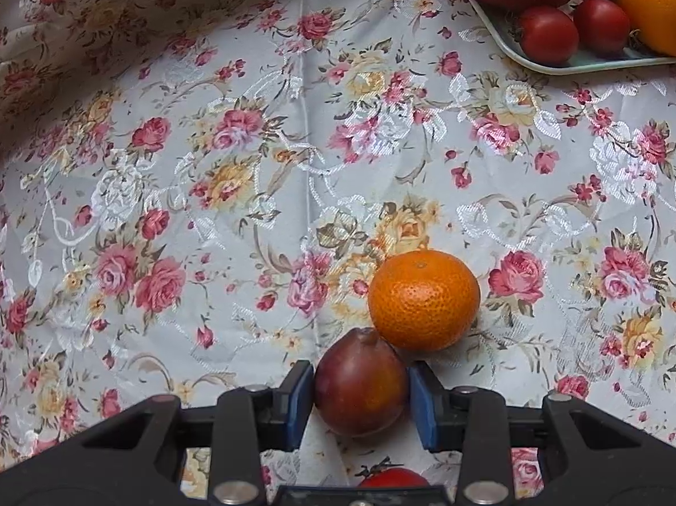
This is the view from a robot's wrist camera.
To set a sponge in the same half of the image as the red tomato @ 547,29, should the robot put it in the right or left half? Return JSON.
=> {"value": "right"}
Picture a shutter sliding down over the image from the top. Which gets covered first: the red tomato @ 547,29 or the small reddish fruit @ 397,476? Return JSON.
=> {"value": "the red tomato"}
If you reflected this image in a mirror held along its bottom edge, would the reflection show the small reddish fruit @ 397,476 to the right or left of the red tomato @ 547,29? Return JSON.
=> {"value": "left"}
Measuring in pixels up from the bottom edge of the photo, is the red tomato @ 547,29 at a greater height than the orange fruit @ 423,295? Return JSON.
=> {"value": "yes"}
